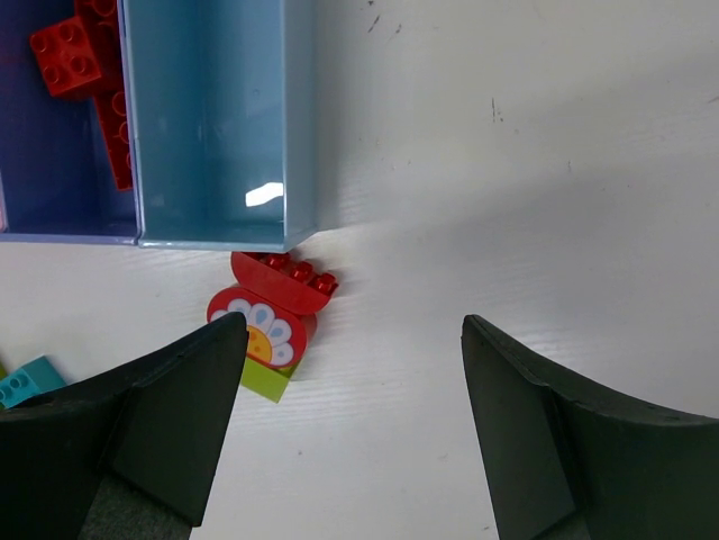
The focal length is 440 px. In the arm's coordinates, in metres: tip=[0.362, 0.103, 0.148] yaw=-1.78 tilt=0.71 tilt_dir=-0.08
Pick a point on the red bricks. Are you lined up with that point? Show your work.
Red bricks: pixel (71, 54)
Where the gripper would land, going straight down: (386, 263)
Offset right in the picture ≈ -0.160 m
Offset up in the picture ≈ 0.114 m
Picture right, in the arm's axes = (cos(yaw), sin(yaw)) = (cos(-1.78), sin(-1.78)) = (-0.208, -0.978)
Picture up, in the arm's axes = (-sin(yaw), cos(yaw)) = (0.978, -0.208)
Move = offset right × picture right + offset up × picture up = -0.160 × (-0.208, -0.978) + 0.114 × (0.978, -0.208) = (0.145, 0.133) m
New position = tip + move = (0.362, 0.103) + (0.145, 0.133) = (0.507, 0.236) m
Length of the move = √(0.145² + 0.133²) = 0.197 m
Lined up (within 0.02 m)? 0.197 ≥ 0.02, so no
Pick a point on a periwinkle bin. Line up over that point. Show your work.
Periwinkle bin: pixel (45, 169)
Where the gripper would land, going straight down: (386, 263)
Offset right in the picture ≈ -0.187 m
Offset up in the picture ≈ 0.057 m
Picture right, in the arm's axes = (cos(yaw), sin(yaw)) = (cos(-1.78), sin(-1.78)) = (-0.208, -0.978)
Picture up, in the arm's axes = (-sin(yaw), cos(yaw)) = (0.978, -0.208)
Move = offset right × picture right + offset up × picture up = -0.187 × (-0.208, -0.978) + 0.057 × (0.978, -0.208) = (0.095, 0.171) m
New position = tip + move = (0.362, 0.103) + (0.095, 0.171) = (0.457, 0.274) m
Length of the move = √(0.095² + 0.171²) = 0.196 m
Lined up before the move (within 0.02 m)? 0.196 ≥ 0.02, so no
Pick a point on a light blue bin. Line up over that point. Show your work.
Light blue bin: pixel (298, 113)
Where the gripper would land, going straight down: (386, 263)
Offset right in the picture ≈ -0.041 m
Offset up in the picture ≈ 0.084 m
Picture right, in the arm's axes = (cos(yaw), sin(yaw)) = (cos(-1.78), sin(-1.78)) = (-0.208, -0.978)
Picture up, in the arm's axes = (-sin(yaw), cos(yaw)) = (0.978, -0.208)
Move = offset right × picture right + offset up × picture up = -0.041 × (-0.208, -0.978) + 0.084 × (0.978, -0.208) = (0.091, 0.023) m
New position = tip + move = (0.362, 0.103) + (0.091, 0.023) = (0.453, 0.126) m
Length of the move = √(0.091² + 0.023²) = 0.094 m
Lined up before the move (within 0.02 m)? 0.094 ≥ 0.02, so no
